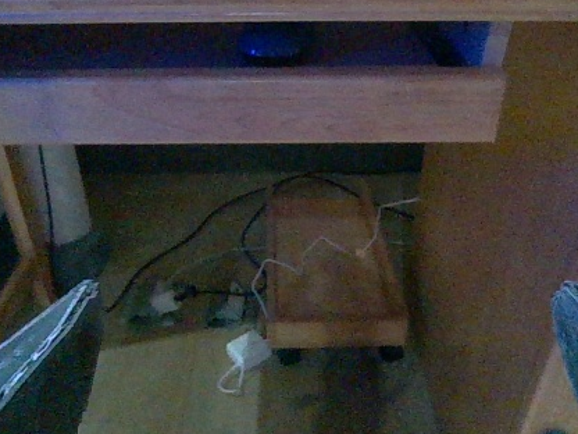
Prompt: I'm trying to figure out how much farther back the low wheeled wooden board near (331, 263) is than the mouse near (271, 49). Any idea?
Response: 76.7 cm

Prompt: Compute the norm of the vector from the low wheeled wooden board near (331, 263) to the mouse near (271, 49).
Response: 80.0 cm

Prompt: the depth at pixel (342, 271)?
Response: 111.2 cm

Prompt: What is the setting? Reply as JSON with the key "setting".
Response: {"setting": "floor area under a wooden desk"}

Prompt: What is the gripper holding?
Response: Nothing

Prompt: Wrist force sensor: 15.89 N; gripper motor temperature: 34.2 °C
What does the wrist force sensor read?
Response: The wrist force sensor reads 15.89 N.

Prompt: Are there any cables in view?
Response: Yes, there are black and white cables in view.

